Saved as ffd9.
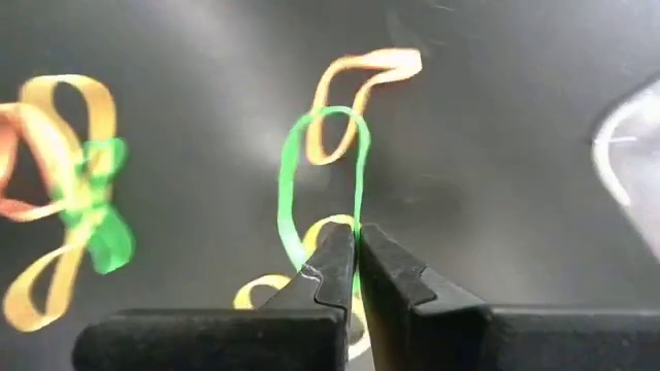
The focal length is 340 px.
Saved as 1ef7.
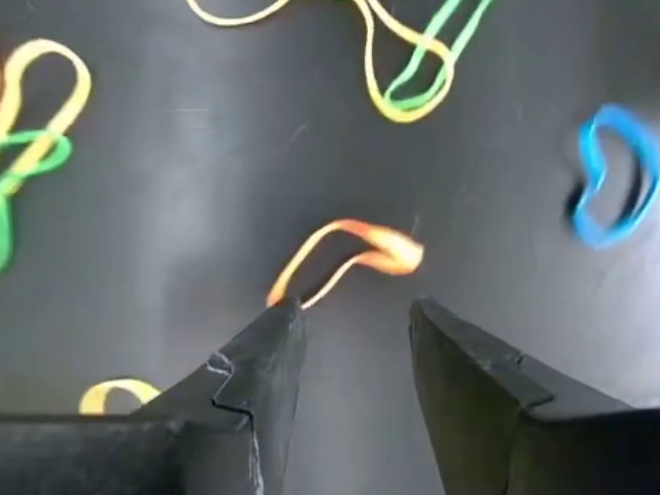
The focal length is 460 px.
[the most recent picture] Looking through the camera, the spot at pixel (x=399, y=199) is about 23 centimetres away.
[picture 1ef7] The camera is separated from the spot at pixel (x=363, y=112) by 22 centimetres.
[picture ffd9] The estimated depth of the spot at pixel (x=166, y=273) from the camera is 19 centimetres.
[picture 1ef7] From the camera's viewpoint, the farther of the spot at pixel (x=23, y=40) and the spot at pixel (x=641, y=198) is the spot at pixel (x=641, y=198).
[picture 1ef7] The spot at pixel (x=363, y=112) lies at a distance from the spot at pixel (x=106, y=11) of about 13 centimetres.
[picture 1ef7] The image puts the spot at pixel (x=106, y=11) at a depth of 20 centimetres.
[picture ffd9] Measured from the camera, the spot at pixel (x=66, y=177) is 20 centimetres away.
